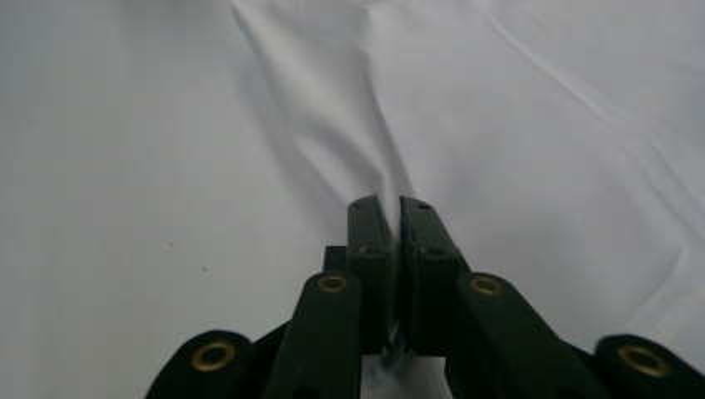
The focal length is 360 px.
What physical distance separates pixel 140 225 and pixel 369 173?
85mm

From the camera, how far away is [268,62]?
0.451 feet

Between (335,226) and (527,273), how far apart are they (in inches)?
2.40

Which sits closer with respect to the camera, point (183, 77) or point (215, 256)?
point (215, 256)

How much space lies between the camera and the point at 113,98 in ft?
0.499

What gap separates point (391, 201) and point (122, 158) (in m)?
0.109

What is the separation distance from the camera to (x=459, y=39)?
15.7 centimetres

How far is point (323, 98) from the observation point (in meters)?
0.124

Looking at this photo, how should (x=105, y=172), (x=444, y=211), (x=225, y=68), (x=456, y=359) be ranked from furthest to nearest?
(x=225, y=68) > (x=105, y=172) > (x=444, y=211) > (x=456, y=359)

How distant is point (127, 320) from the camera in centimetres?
11.4

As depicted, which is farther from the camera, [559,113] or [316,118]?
[559,113]

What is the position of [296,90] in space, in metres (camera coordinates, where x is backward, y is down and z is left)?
(-0.125, -0.038, 0.019)

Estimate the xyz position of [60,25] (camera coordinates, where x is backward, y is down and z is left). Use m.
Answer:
(-0.170, -0.083, 0.138)

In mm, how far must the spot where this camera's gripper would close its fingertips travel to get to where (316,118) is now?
41

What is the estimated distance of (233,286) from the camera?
0.118 m

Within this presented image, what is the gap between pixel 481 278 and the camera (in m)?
0.072

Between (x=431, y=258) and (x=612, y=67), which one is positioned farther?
(x=612, y=67)

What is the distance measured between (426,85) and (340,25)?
49 mm

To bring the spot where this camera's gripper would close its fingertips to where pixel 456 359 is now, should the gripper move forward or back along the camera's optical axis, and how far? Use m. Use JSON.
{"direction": "back", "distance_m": 0.041}

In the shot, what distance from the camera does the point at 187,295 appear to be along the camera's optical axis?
0.117 m

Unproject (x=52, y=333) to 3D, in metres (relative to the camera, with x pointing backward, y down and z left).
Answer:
(-0.113, 0.042, 0.094)

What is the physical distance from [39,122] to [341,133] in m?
0.130

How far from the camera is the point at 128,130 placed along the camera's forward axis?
14.5 centimetres

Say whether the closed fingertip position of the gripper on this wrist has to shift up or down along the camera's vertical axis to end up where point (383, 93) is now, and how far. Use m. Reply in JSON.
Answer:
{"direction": "up", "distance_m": 0.047}

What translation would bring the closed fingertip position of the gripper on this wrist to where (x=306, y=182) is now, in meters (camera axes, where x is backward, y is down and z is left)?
(-0.001, -0.014, 0.023)

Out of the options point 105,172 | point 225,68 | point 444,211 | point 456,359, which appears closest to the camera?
point 456,359

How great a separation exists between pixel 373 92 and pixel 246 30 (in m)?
0.075
